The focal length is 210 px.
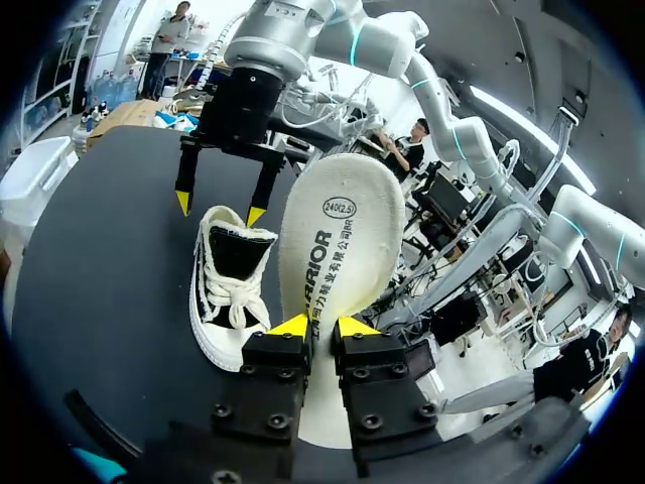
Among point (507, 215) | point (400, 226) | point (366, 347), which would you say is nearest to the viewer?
point (366, 347)

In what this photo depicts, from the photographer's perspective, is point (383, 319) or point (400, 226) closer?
point (400, 226)

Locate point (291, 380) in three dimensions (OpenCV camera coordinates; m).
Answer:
(-0.012, 0.051, 0.063)

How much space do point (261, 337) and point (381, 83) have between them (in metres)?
5.33

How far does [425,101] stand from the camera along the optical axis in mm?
477

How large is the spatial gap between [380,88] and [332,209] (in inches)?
206.82

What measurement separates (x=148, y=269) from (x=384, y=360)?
33.1 centimetres

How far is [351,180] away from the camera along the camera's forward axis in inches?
4.21

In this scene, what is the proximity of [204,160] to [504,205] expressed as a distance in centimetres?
118.3

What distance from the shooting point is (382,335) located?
83 millimetres

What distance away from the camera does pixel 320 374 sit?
0.10 meters

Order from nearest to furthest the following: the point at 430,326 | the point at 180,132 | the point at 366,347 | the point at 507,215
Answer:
the point at 366,347 < the point at 180,132 < the point at 507,215 < the point at 430,326

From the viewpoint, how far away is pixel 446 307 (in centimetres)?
120.4

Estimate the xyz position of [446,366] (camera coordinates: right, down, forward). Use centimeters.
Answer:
(110.6, 117.1, 142.9)

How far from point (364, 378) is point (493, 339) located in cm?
358.4

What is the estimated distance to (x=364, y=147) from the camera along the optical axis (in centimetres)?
243.7

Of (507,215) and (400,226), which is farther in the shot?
(507,215)

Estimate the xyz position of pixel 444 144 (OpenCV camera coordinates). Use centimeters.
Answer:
(34.9, -26.8, 50.6)

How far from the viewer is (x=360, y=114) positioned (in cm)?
192.4

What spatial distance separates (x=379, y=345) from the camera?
75mm

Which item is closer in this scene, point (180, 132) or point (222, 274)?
point (222, 274)

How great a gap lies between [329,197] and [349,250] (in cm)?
2.9

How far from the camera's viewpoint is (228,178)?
0.48 m
